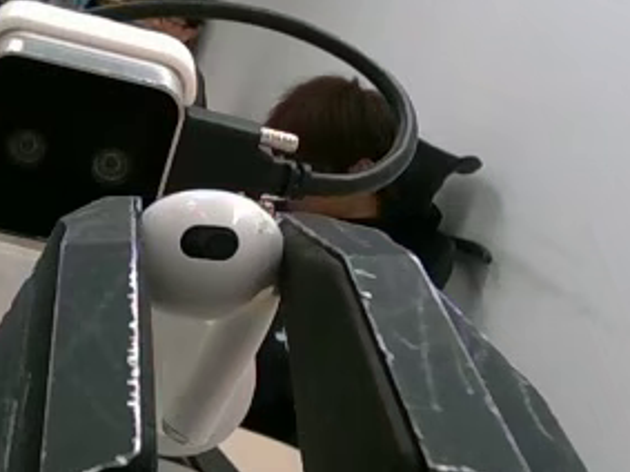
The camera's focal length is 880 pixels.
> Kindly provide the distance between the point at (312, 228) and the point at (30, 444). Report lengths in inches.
1.8 in
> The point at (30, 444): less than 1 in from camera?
No
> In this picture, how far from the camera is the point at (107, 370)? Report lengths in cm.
6.4 cm
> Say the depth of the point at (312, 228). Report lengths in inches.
3.8 in
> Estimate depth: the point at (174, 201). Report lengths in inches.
4.1 in
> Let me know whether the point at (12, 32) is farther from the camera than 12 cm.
Yes
